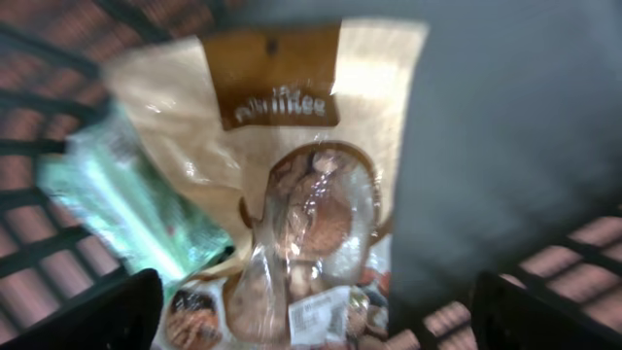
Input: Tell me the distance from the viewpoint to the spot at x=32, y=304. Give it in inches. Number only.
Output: 5.9
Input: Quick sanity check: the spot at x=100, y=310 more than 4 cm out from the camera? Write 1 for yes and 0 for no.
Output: 1
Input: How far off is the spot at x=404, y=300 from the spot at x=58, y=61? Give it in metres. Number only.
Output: 0.245
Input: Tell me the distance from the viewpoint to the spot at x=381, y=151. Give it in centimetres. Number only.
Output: 20.6
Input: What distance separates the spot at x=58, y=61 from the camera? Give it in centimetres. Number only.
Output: 15.3
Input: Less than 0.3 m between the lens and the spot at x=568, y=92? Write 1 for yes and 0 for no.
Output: 1
